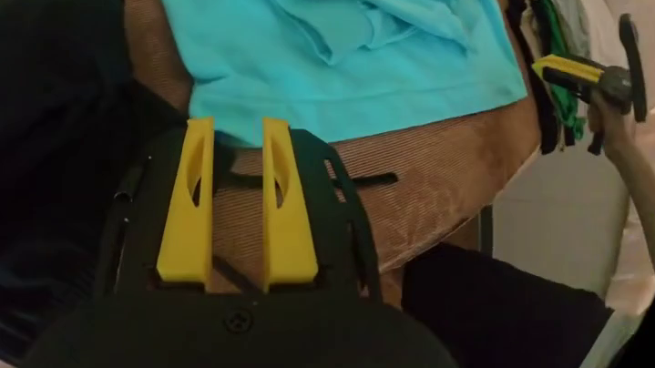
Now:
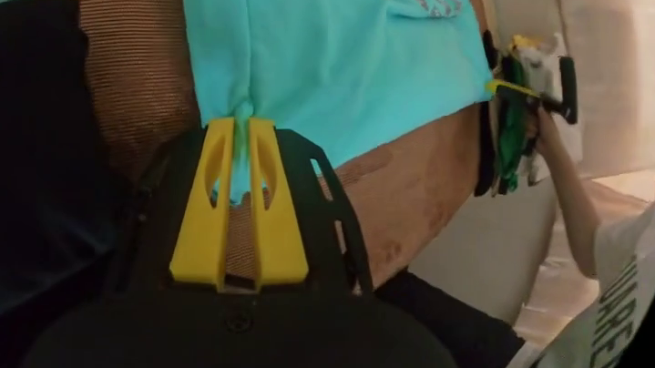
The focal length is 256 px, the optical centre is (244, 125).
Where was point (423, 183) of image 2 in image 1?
[468, 121]
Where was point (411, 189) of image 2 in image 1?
[453, 125]
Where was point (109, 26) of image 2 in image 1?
out of view
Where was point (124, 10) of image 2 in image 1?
out of view
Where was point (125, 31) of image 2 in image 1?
out of view
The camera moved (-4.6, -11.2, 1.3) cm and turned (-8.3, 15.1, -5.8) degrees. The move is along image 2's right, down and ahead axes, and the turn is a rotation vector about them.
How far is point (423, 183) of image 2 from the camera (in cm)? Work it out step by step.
In image 1: (468, 121)
Lens distortion: too large to triangulate
Depth: about 33.5 cm
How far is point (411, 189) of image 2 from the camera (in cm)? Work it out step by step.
In image 1: (453, 125)
Lens distortion: too large to triangulate
Depth: about 32.0 cm
